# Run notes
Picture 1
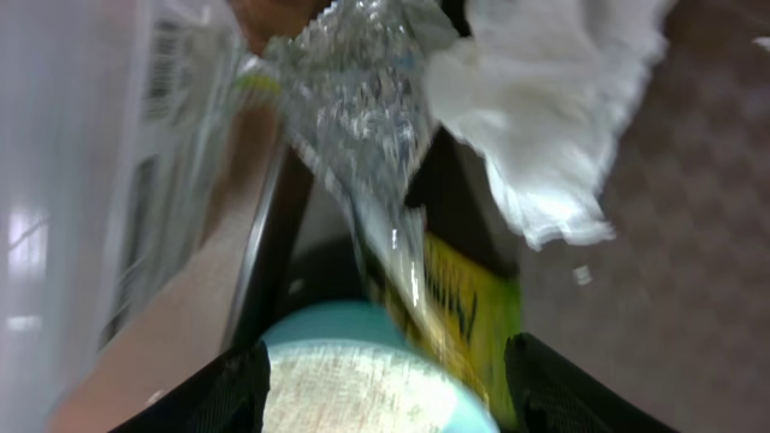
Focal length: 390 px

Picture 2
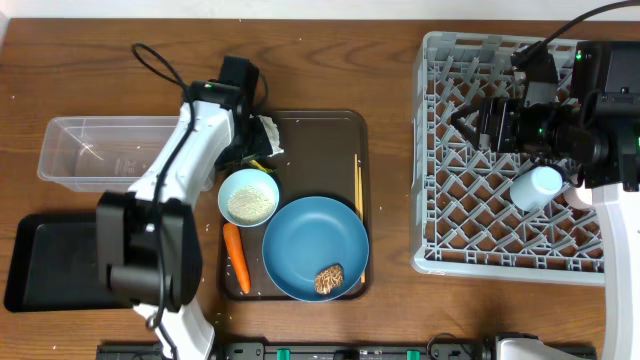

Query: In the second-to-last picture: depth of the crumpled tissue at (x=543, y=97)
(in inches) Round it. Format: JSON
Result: {"answer_in": 5}
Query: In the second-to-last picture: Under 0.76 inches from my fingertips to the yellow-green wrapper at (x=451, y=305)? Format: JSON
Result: {"answer": false}
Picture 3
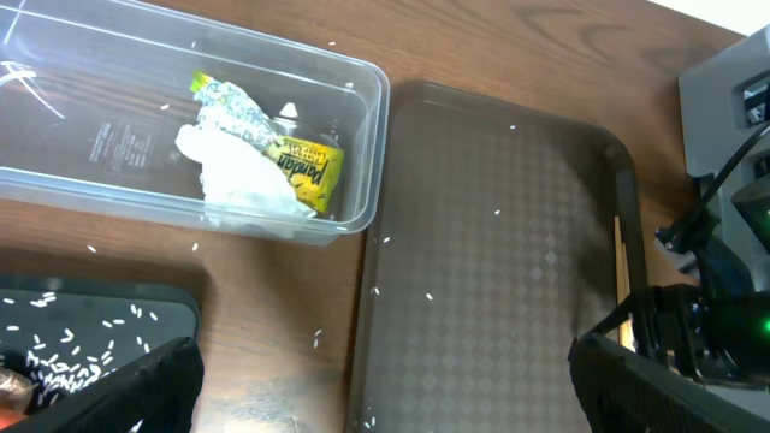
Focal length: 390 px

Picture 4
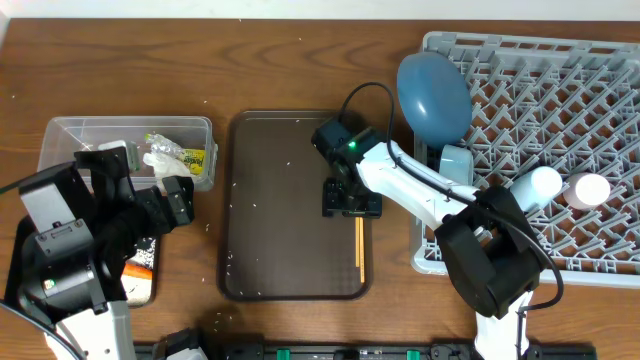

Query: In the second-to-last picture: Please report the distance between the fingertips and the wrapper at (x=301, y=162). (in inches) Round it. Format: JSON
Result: {"answer_in": 11}
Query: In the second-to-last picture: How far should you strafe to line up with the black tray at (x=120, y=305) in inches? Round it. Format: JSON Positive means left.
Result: {"left_in": 8}
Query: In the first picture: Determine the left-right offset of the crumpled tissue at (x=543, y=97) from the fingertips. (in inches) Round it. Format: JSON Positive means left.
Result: {"left_in": -2}
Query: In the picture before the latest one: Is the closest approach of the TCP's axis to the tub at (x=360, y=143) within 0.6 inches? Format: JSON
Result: {"answer": false}
